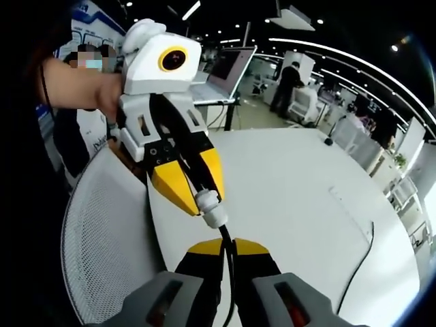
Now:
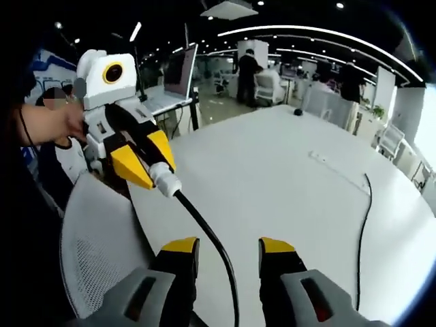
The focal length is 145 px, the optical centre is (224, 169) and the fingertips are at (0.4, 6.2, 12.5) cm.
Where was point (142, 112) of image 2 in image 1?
[194, 116]
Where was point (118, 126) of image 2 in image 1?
[164, 126]
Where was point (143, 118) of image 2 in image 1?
[196, 127]
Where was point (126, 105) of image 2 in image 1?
[176, 101]
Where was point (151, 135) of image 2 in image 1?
[204, 154]
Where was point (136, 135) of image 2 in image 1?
[186, 149]
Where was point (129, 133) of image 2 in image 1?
[177, 142]
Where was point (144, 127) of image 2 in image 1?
[196, 140]
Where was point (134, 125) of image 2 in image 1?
[185, 132]
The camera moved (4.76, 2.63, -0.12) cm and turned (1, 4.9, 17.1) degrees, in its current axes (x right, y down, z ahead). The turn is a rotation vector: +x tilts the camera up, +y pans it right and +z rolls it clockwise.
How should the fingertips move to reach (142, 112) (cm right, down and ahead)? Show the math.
Match in image 1: (194, 116)
Lens distortion: too large to triangulate
Estimated depth ≈ 14.7 cm
Right of the camera ≈ -10.1 cm
Down from the camera ≈ -7.0 cm
Offset = (right, down, depth) − fingertips = (-10.1, -7.0, 14.7) − (0.4, 6.2, 12.5) = (-10.5, -13.2, 2.2) cm
Would the fingertips close on that exact spot? no
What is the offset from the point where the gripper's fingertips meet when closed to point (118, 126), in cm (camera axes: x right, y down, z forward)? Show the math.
Match in image 1: (164, 126)
Lens distortion: too large to triangulate
Estimated depth ≈ 13.3 cm
Right of the camera ≈ -12.5 cm
Down from the camera ≈ -5.1 cm
Offset = (right, down, depth) − fingertips = (-12.5, -5.1, 13.3) − (0.4, 6.2, 12.5) = (-12.9, -11.3, 0.8) cm
Would the fingertips close on that exact spot? no
